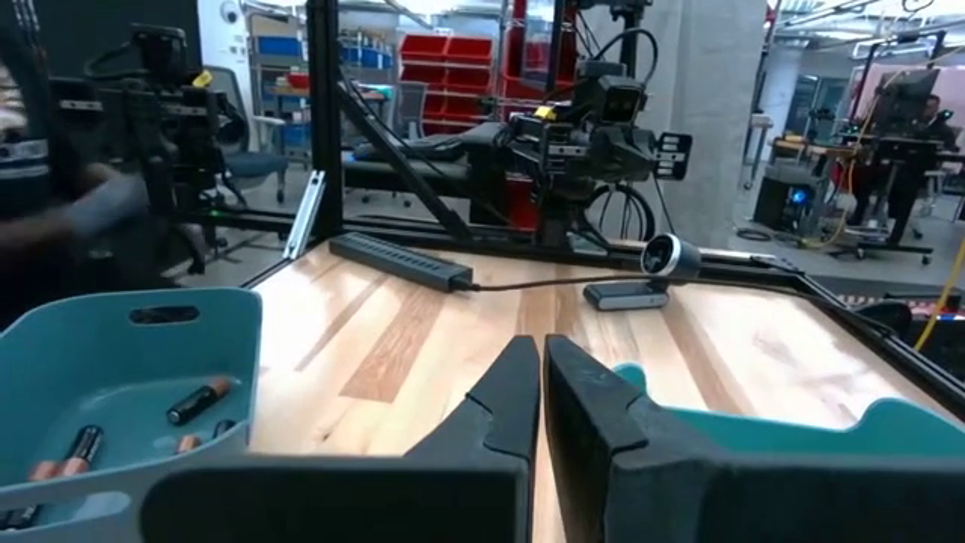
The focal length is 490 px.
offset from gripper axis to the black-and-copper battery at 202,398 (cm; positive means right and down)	-23.1, 16.3
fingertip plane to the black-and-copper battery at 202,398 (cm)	21.5
